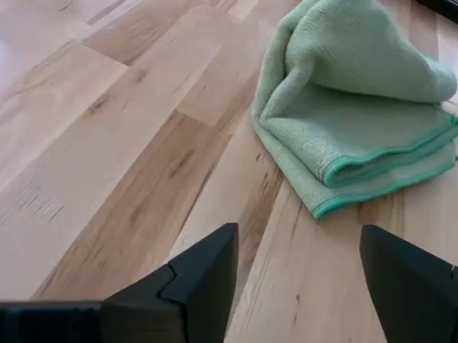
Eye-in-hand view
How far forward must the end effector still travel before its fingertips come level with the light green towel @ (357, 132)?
Around 16.0 cm.
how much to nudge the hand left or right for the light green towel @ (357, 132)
Right by 5.4 cm.
